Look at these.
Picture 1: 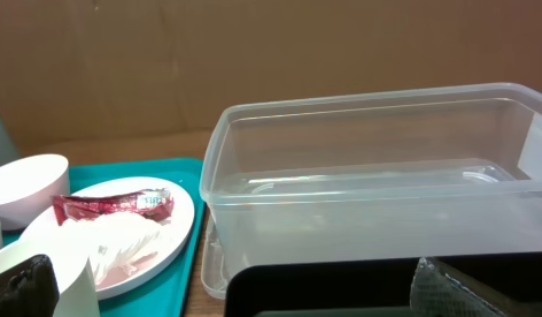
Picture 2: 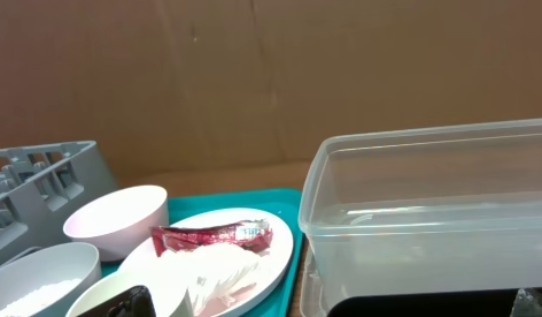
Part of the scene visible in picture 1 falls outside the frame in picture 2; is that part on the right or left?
right
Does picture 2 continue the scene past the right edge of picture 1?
no
